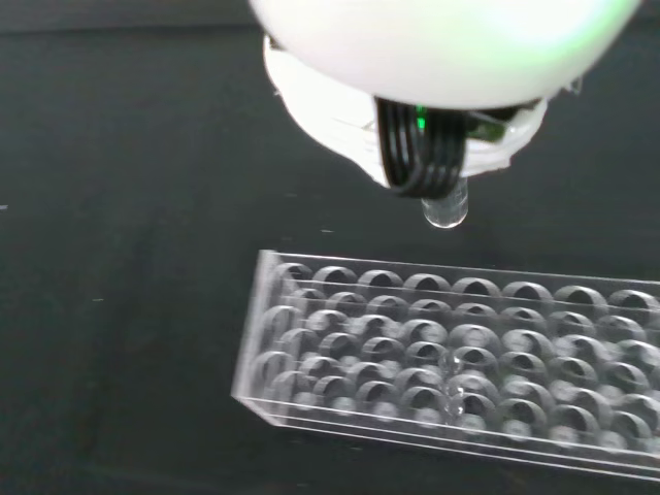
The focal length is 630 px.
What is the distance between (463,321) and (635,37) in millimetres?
246

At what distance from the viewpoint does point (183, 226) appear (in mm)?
440

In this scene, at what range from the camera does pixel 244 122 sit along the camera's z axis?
472 mm

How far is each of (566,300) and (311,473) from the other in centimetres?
17.8

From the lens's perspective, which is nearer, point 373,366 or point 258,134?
point 373,366

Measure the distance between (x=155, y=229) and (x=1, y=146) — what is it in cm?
16.2

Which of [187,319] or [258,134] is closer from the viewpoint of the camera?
[187,319]

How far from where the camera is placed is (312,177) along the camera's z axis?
440 millimetres

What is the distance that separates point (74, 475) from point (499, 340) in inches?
10.33

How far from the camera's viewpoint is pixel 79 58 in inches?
20.85

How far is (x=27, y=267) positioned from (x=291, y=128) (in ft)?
0.691

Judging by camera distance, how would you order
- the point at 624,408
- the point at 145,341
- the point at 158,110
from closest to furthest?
the point at 624,408 < the point at 145,341 < the point at 158,110

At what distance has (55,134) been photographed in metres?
0.497

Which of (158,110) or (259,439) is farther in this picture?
(158,110)

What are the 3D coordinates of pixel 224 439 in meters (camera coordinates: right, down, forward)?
(-0.064, 0.112, 0.371)

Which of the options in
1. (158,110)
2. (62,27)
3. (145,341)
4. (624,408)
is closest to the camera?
(624,408)

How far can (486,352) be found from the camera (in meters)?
0.366

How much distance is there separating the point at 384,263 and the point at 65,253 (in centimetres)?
22.5

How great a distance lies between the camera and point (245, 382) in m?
0.313

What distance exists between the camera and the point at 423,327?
0.378 meters

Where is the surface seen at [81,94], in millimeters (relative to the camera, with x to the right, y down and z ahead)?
(-202, -124, 511)

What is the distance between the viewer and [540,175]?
0.413 metres

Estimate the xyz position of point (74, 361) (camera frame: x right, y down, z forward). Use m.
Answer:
(-0.166, 0.073, 0.408)
